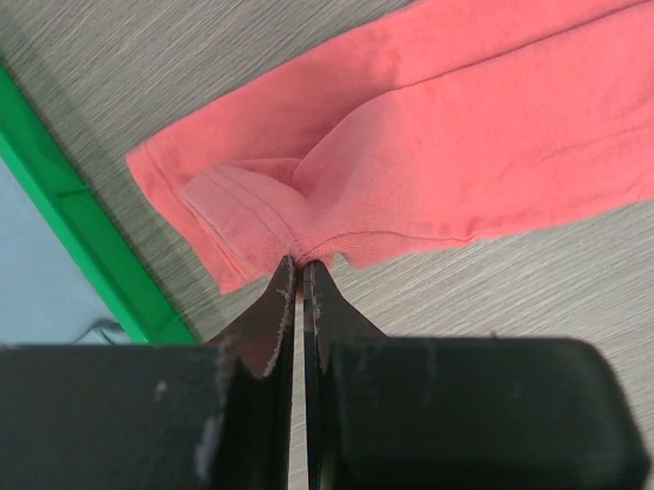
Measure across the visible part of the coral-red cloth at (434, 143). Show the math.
True span ~ 15.4 cm
Edges: (399, 10), (461, 244)
Apparent span = sqrt((461 - 399)**2 + (244 - 10)**2) = 242 px
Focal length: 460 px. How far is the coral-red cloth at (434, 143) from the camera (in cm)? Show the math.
Distance = focal length * true span / apparent span = 460 * 15.4 / 242 = 29.3 cm
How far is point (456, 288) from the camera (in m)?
0.320
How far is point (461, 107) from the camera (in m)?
0.286
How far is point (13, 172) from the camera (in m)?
0.308
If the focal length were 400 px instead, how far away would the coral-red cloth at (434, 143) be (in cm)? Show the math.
Distance = focal length * true span / apparent span = 400 * 15.4 / 242 = 25.5 cm
